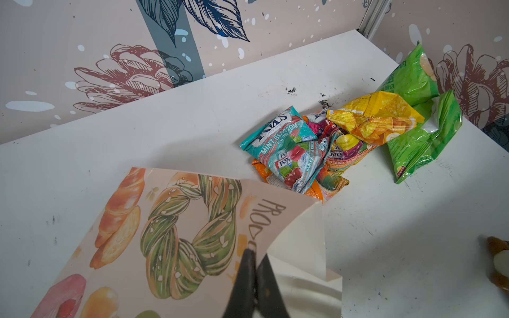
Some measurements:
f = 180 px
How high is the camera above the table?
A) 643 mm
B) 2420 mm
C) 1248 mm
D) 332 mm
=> D)
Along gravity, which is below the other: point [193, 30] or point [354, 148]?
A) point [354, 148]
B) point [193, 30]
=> A)
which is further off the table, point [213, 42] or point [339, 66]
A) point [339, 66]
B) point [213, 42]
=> B)
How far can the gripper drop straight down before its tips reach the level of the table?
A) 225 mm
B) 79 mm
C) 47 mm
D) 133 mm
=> A)
